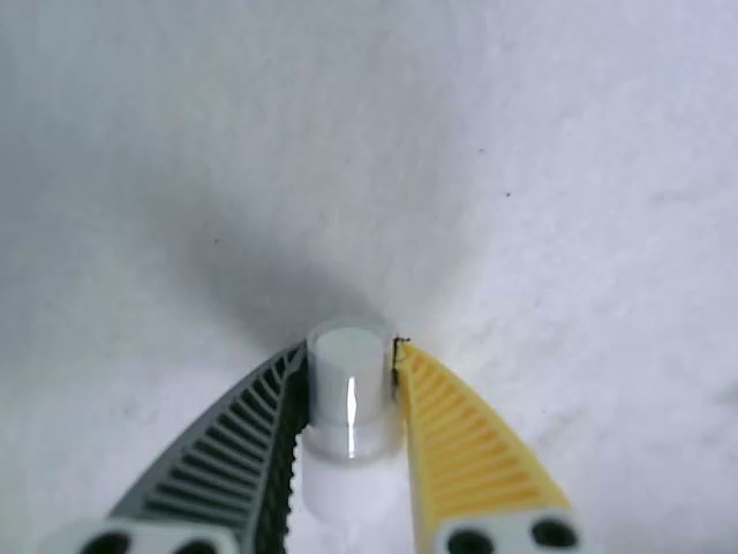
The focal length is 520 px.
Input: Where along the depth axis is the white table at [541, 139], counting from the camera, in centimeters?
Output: 12.0 cm
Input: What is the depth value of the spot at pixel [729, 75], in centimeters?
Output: 12.2 cm
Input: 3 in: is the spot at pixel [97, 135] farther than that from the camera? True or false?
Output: true
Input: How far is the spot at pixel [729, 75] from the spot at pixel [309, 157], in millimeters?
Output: 100 mm
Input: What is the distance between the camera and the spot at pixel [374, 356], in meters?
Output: 0.112 m
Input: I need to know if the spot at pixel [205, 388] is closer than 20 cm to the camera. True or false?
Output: true
